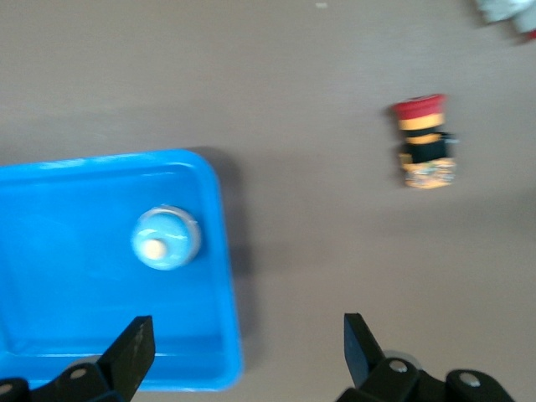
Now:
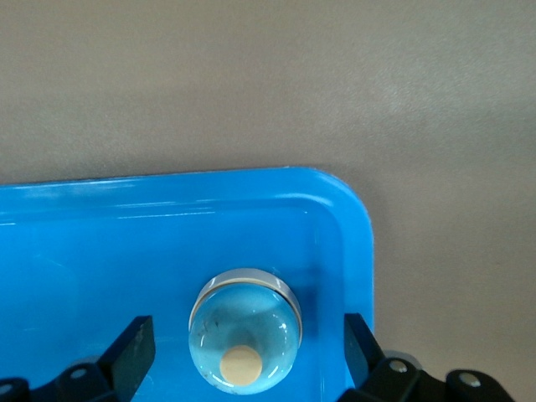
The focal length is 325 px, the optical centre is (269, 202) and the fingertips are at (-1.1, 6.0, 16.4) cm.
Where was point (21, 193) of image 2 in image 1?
[43, 166]
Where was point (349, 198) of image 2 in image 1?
[202, 165]
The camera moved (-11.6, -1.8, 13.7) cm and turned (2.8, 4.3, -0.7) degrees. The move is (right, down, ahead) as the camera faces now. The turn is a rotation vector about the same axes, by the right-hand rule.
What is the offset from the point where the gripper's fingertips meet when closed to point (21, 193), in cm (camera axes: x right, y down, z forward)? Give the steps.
Match in image 1: (43, 166)
Lens distortion: small
With the camera's turn undone = (43, 166) rotated by (-2.8, -4.3, 0.7) degrees = (6, 177)
Shift in y = 177 - 193 = -16 px
Pixels from centre = 177 - 202 = -25 px
Depth = (focal length * move down - pixels from centre * move ahead) / shift = (325 * (-1.8) - (-25) * 13.7) / (-16) = (-585 - (-342.5)) / (-16) = -242.5 / (-16) = 15.2 cm
Right of the camera ≈ -11.8 cm
Down from the camera ≈ -0.4 cm
Offset = (right, down, depth) - fingertips = (-11.8, -0.4, 15.2) - (-1.1, 6.0, 16.4) = (-10.7, -6.4, -1.2) cm
Would the fingertips close on that exact spot? no
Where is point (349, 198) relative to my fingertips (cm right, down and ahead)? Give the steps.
Match in image 1: (202, 165)
Lens distortion: small
With the camera's turn undone = (202, 165) rotated by (-2.8, -4.3, 0.7) degrees = (177, 180)
Shift in x = 177 - 349 = -172 px
Pixels from centre = 177 - 269 = -92 px
Depth = (focal length * move right - pixels from centre * move ahead) / shift = (325 * (-11.6) - (-92) * 13.7) / (-172) = (-3770 - (-1260.4)) / (-172) = -2509.6 / (-172) = 14.6 cm
Right of the camera = (x - centre x) * depth / focal length = (349 - 269) * 14.6 / 325 = 3.6 cm
Down from the camera = (y - centre y) * depth / focal length = (198 - 202) * 14.6 / 325 = -0.2 cm
Offset = (right, down, depth) - fingertips = (3.6, -0.2, 14.6) - (-1.1, 6.0, 16.4) = (4.7, -6.2, -1.8) cm
Would the fingertips close on that exact spot? no
